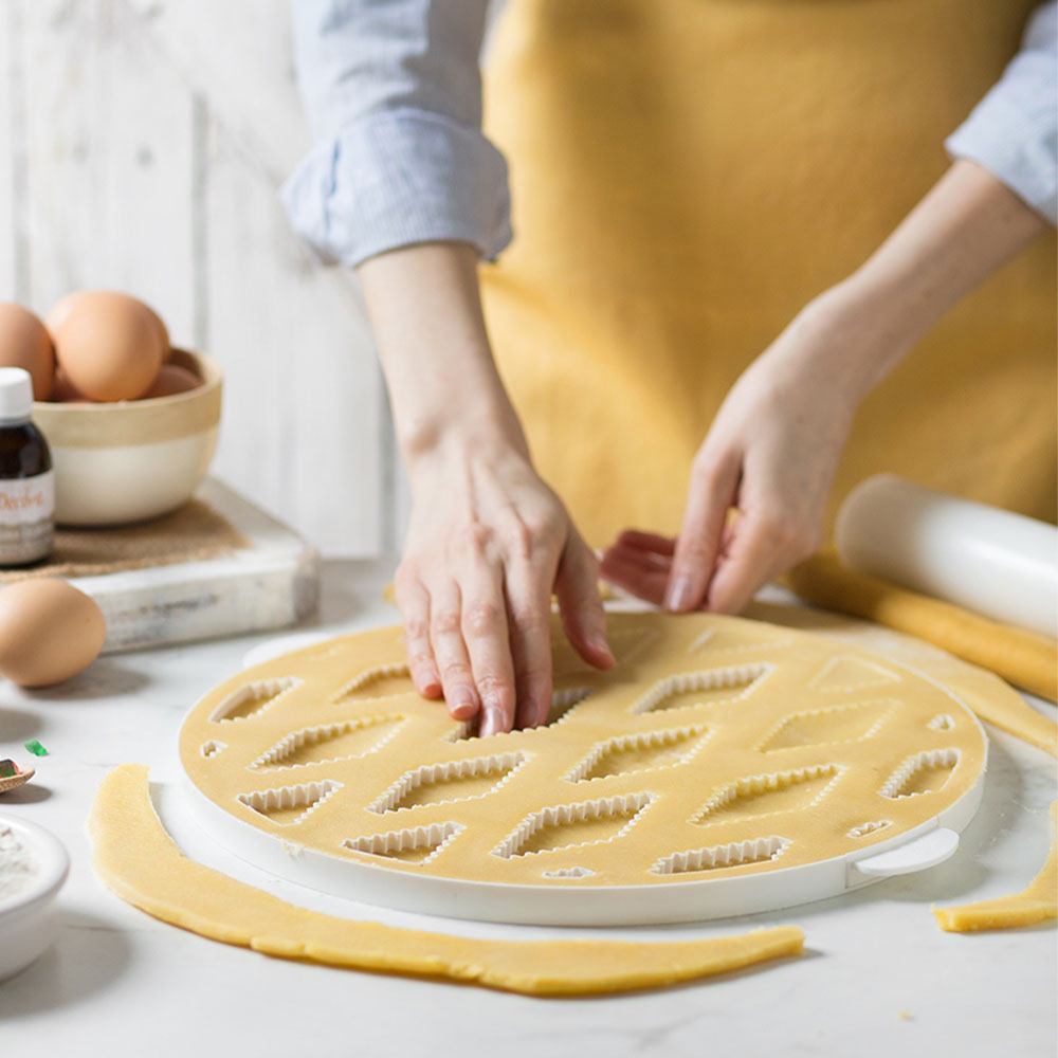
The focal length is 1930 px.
> Which sits in front relative to the camera, the cream ceramic bowl @ x=132, y=451 or the diamond-shaped cutout @ x=572, y=825?
diamond-shaped cutout
> Tell me the distance from the viewpoint to the brown egg @ x=78, y=294. Give it in m.
0.932
> What's the camera depth reading for the spot at pixel x=200, y=883 (m)?
0.644
> Checking: how far is the brown egg @ x=78, y=294 from the cream ceramic bowl @ x=132, y=451 (m)?
0.096
> Next: the spot at pixel x=1051, y=420 or the spot at pixel x=299, y=859, which is closer to the camera?
spot at pixel x=299, y=859
> How far from the camera would you say the spot at pixel x=555, y=397 is (m)?
1.091
